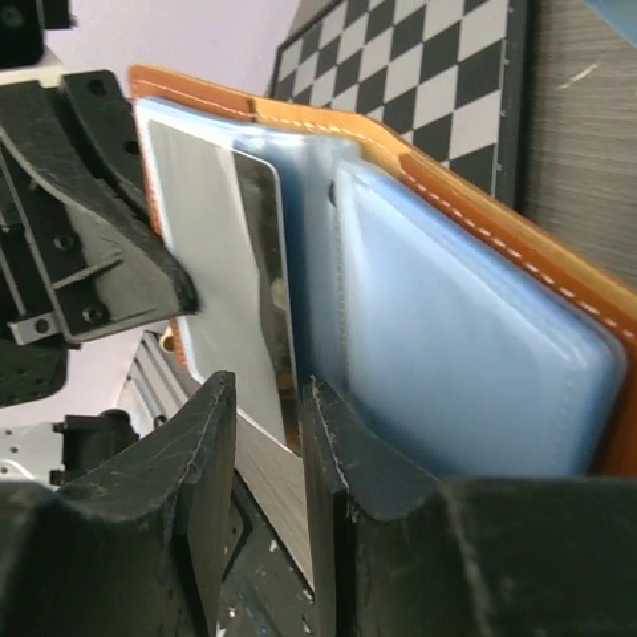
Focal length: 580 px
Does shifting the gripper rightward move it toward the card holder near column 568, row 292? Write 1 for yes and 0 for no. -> 1
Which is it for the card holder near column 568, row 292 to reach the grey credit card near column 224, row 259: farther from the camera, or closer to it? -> farther
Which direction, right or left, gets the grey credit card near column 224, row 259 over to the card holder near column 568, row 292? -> right
